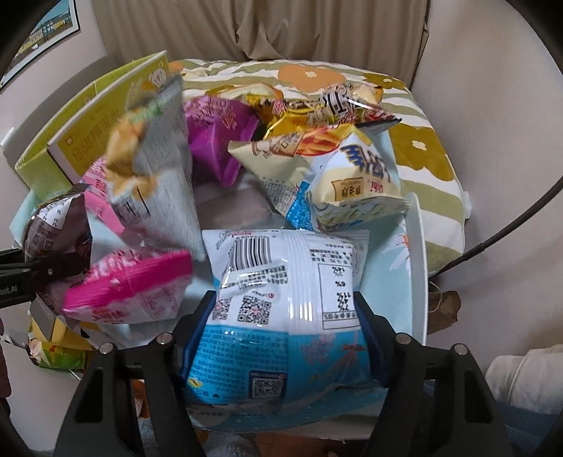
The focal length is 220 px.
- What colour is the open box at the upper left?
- Yellow-green
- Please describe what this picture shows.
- A dark gripper is at a large shiny blue-and-white packet, with many other colourful packets piled around it and a striped bedspread or cloth behind them.
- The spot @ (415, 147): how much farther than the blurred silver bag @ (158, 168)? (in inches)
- Around 15.7 inches.
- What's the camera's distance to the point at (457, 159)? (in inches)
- Around 23.3 inches.
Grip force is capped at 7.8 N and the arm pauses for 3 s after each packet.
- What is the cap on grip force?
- The grip force is capped at 7.8 N.
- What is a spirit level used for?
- It is used to check whether a surface is level or upright.
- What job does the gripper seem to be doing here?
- Picking up or placing snack packets
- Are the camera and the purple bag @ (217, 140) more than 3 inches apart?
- Yep.
